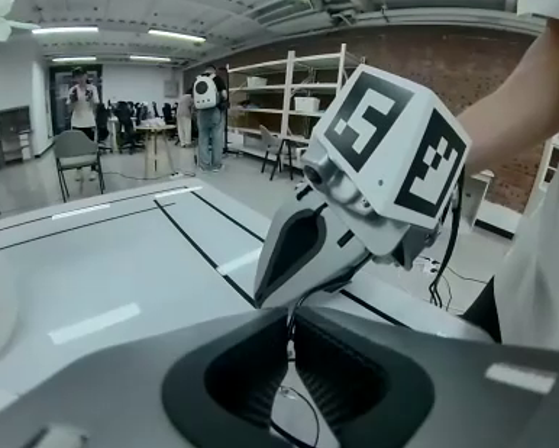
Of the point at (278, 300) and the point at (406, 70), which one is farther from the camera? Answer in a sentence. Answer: Checking the point at (406, 70) against the point at (278, 300), the farther from the camera turns out to be the point at (406, 70).
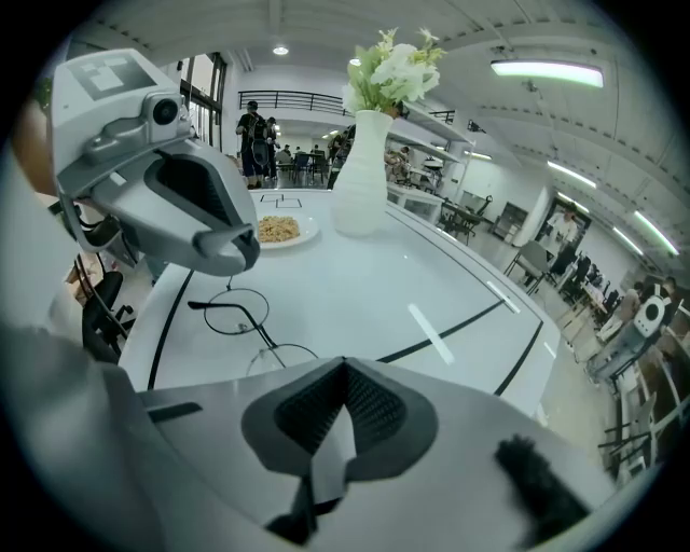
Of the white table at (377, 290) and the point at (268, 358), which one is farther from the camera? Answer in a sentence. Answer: Checking the point at (268, 358) against the white table at (377, 290), the farther from the camera turns out to be the white table at (377, 290).
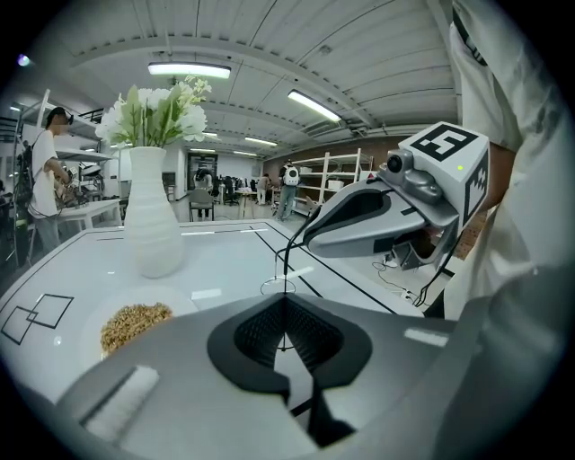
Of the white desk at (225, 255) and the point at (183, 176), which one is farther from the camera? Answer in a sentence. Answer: Checking the point at (183, 176) against the white desk at (225, 255), the farther from the camera turns out to be the point at (183, 176).
